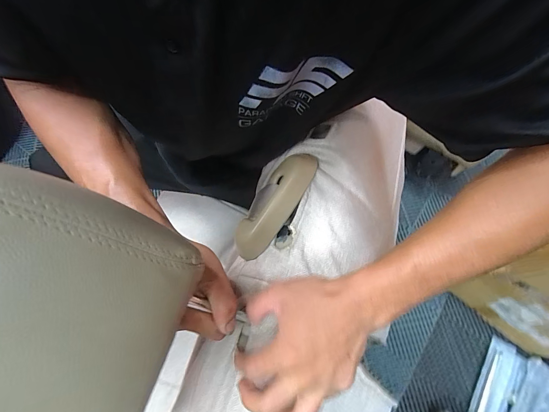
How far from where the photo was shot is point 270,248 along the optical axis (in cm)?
35.4

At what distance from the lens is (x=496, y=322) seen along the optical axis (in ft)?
2.879

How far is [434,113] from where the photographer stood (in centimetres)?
23.7

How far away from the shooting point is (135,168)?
1.082 ft

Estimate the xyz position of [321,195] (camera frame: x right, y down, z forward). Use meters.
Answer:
(0.061, -0.014, 0.364)

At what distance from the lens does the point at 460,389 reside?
2.731 feet

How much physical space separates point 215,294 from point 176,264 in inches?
3.14

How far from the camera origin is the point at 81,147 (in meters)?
0.308

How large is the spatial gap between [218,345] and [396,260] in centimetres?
21.6

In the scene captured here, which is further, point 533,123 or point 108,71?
point 108,71

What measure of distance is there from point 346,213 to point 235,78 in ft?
0.706

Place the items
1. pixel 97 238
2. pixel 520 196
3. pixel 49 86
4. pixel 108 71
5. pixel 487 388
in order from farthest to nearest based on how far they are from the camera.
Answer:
pixel 487 388
pixel 49 86
pixel 108 71
pixel 520 196
pixel 97 238

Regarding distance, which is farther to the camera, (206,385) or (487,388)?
(487,388)

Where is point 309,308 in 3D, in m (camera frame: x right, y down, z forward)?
(0.032, 0.092, 0.258)

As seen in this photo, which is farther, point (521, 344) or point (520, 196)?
point (521, 344)

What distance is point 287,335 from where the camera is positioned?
25.0cm

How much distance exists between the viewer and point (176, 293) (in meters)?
0.212

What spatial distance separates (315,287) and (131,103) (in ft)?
0.824

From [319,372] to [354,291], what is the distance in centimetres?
7.5

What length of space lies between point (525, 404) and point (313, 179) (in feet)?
3.197

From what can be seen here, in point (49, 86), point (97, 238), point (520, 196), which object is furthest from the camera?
point (49, 86)

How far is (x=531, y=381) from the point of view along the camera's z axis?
82.5 centimetres

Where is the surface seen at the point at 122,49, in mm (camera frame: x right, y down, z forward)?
(-120, -123, 225)
